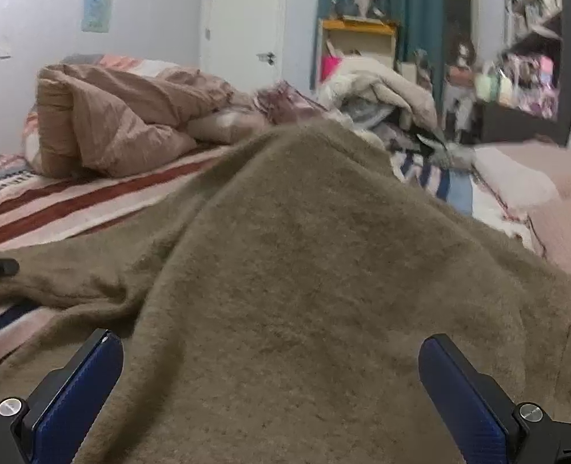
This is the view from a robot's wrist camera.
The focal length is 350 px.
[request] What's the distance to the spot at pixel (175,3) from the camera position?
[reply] about 281.3 centimetres
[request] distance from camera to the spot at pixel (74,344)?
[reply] about 26.1 centimetres
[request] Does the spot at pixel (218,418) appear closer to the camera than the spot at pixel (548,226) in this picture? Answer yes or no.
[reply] yes
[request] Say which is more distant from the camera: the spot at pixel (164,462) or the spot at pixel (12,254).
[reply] the spot at pixel (12,254)
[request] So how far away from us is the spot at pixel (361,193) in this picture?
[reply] about 29.8 centimetres
